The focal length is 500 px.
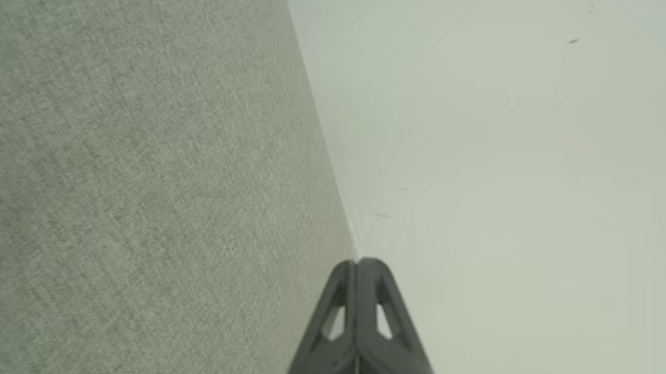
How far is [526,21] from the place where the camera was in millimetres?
543

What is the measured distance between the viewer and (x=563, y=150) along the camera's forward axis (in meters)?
0.54

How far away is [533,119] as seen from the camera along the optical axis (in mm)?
540

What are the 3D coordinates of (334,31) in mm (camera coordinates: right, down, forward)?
(3, -168, 576)

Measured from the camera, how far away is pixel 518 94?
54.5cm

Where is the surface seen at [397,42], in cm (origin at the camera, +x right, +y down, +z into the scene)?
(7.2, -15.6, 56.9)

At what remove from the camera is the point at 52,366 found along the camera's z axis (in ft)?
0.52

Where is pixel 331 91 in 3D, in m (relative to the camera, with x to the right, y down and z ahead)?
(0.001, -0.107, 0.589)

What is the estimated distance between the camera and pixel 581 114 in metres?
0.53

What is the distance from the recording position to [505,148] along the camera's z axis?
55.0cm

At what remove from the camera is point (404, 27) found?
56.4cm

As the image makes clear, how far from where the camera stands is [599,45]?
0.52m
